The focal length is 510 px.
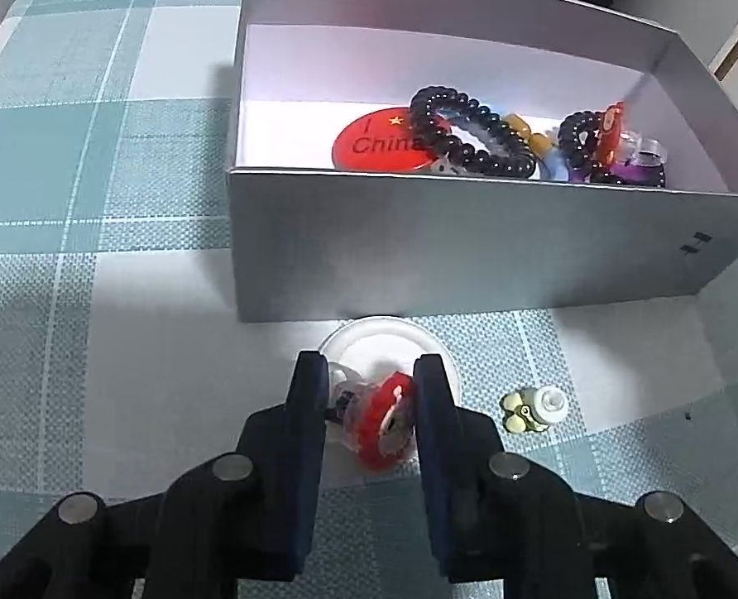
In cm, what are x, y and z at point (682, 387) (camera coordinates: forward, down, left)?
(15.9, 3.5, -11.3)

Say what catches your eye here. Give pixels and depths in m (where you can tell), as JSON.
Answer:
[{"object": "grey box", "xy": [475, 246], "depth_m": 0.123}, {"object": "red-and-clear trinket", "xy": [379, 418]}]

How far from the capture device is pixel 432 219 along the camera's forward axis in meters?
0.111

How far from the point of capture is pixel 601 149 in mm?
176

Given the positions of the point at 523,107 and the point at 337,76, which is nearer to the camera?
the point at 337,76

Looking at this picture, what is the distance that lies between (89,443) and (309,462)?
0.071 meters

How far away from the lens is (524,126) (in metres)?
0.194

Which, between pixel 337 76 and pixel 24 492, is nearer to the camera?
pixel 24 492

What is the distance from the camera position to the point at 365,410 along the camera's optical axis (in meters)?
0.111

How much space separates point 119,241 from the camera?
147 millimetres

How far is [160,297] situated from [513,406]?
0.353 ft

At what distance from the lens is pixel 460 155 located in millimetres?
157

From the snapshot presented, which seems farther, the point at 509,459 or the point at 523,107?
the point at 523,107

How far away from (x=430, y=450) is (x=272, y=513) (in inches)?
1.19

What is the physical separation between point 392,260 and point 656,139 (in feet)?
0.508

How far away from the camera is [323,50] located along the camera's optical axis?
0.169 m

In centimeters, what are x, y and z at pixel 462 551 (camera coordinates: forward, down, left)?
(6.9, 3.8, -1.4)

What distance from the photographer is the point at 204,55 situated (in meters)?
0.196
